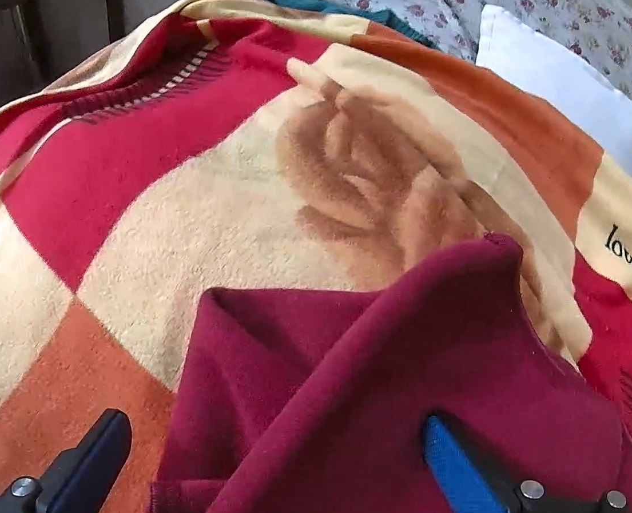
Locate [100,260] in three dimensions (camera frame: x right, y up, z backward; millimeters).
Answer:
(-91, 1, -131)

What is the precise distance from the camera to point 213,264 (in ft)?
0.420

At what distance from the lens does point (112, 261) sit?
13.0 centimetres

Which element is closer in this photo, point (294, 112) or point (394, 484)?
point (394, 484)

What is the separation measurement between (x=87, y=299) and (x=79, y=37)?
1865 millimetres

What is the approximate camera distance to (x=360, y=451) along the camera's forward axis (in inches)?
3.15

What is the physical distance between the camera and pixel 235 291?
0.351ft

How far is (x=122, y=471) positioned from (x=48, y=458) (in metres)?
0.036

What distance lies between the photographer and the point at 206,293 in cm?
10.5

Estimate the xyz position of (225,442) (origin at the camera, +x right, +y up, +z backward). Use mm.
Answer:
(-26, -55, -91)

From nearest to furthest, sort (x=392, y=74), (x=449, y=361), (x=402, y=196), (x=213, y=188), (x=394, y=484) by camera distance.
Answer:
(x=394, y=484), (x=449, y=361), (x=213, y=188), (x=402, y=196), (x=392, y=74)

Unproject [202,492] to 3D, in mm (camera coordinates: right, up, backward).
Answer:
(-30, -63, -76)

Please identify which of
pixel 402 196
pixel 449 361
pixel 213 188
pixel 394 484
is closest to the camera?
pixel 394 484

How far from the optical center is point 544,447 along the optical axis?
0.311 ft

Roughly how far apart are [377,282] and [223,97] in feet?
0.510

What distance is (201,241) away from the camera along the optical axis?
132 millimetres

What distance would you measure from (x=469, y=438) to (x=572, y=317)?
14.7 centimetres

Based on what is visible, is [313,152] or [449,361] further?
[313,152]

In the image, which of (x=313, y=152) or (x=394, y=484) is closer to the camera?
(x=394, y=484)

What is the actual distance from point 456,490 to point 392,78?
246 mm

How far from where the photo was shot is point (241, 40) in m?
0.245

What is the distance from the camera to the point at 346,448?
3.09 inches

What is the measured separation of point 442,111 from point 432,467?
0.717ft
